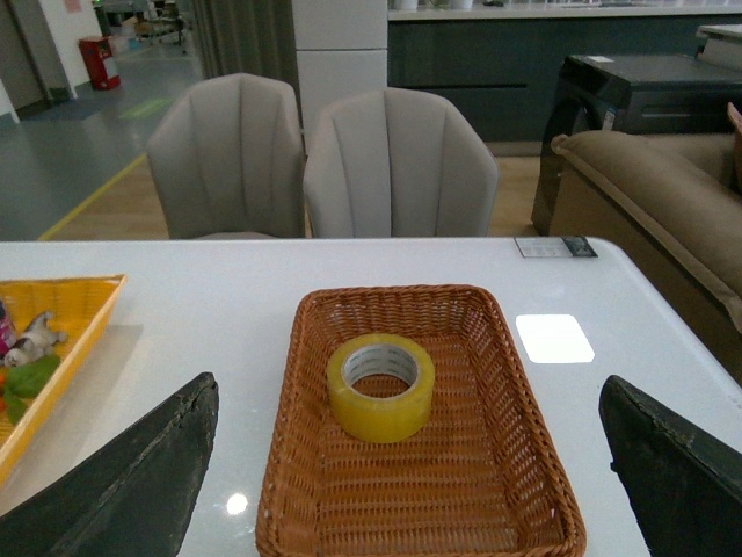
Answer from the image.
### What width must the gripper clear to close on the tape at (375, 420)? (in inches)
Roughly 4.0 inches.

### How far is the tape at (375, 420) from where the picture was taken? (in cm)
44.3 centimetres from the camera.

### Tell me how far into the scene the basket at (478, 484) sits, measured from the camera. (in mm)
Its depth is about 430 millimetres.

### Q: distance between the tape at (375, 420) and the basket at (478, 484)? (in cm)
Somewhere around 11.3 centimetres.

